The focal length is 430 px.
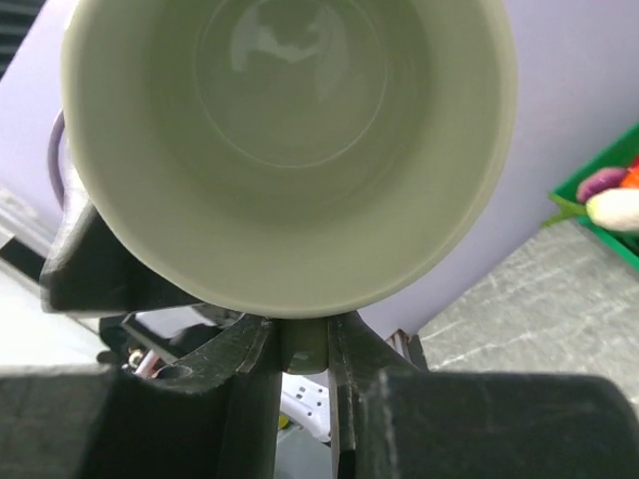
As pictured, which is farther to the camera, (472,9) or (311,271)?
(311,271)

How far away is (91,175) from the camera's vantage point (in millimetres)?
97

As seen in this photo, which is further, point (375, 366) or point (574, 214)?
point (574, 214)

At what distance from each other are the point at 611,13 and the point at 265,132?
0.750m

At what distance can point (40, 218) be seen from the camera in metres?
0.844

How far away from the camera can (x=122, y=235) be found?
100 millimetres

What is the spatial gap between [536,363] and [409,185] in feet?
1.850

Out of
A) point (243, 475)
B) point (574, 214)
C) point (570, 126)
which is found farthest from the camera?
point (570, 126)

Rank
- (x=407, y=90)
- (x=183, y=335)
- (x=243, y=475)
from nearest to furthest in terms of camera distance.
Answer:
(x=243, y=475) → (x=407, y=90) → (x=183, y=335)

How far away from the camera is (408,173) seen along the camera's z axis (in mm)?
128

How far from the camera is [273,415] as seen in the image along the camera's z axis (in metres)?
0.102

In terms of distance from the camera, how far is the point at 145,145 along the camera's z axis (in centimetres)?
11.6

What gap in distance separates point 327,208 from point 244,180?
3.1 centimetres

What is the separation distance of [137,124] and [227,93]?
0.045m

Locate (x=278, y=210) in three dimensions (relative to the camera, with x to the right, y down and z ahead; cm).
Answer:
(-1.4, -1.0, 14.1)

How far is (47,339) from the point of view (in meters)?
3.088

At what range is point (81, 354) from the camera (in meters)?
3.170

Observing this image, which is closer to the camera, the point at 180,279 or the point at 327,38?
the point at 180,279

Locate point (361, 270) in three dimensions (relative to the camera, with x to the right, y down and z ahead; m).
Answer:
(0.011, 0.008, 0.110)

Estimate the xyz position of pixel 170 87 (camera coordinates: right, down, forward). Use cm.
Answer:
(-4.5, -4.6, 13.0)

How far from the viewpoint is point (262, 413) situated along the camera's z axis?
8.4 centimetres

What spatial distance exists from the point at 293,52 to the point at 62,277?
107 mm

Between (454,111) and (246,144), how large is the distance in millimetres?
74
